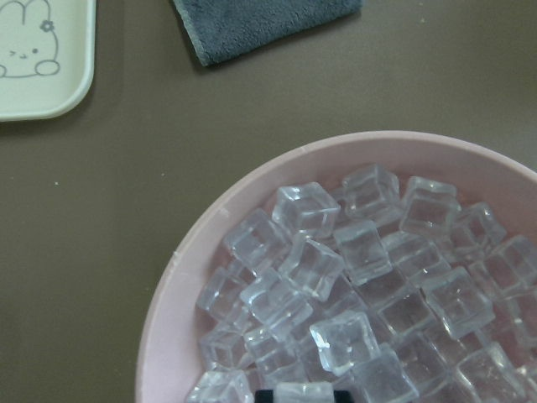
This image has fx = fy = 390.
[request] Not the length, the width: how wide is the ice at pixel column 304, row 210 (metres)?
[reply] 0.031
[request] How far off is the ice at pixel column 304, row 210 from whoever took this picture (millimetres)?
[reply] 180
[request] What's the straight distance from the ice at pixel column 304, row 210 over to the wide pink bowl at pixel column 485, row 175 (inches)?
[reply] 3.1
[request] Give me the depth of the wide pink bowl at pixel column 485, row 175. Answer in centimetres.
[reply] 16.5
